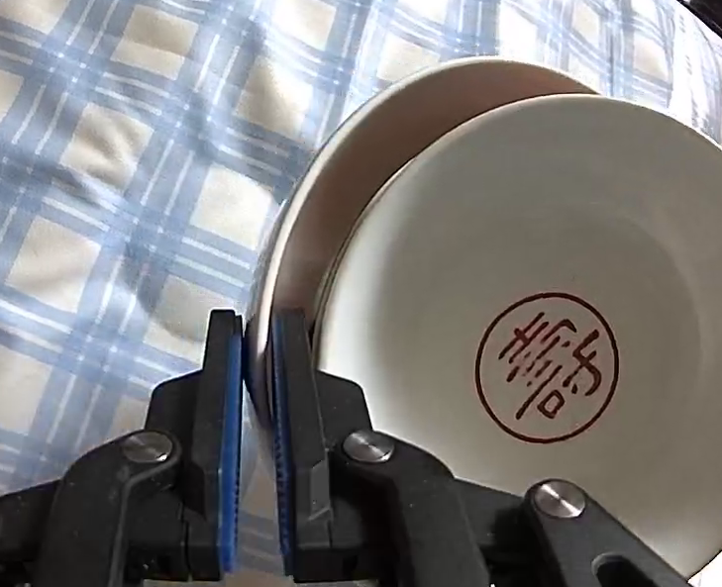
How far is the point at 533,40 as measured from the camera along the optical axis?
1.046 feet

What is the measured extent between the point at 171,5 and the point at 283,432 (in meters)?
0.214

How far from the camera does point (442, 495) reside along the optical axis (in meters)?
0.076

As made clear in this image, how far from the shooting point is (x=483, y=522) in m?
0.078

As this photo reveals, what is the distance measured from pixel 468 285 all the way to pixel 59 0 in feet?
0.679

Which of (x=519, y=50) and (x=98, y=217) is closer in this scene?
(x=98, y=217)

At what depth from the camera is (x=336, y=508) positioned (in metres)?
0.078

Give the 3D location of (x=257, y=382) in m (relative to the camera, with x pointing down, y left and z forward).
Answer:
(0.017, 0.019, 0.111)

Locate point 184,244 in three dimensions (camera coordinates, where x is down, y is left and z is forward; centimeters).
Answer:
(-1.8, 6.8, 23.0)

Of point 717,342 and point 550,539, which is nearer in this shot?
point 550,539

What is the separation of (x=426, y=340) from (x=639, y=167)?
0.217 ft

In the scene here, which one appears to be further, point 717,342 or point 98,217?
point 98,217

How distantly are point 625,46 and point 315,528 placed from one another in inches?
15.28

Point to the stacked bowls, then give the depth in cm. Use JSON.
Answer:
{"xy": [560, 319], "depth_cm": 15.6}

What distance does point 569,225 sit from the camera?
5.80 inches

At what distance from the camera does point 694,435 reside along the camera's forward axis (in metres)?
0.143

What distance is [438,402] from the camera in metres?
0.149

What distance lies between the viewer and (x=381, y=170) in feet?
0.422
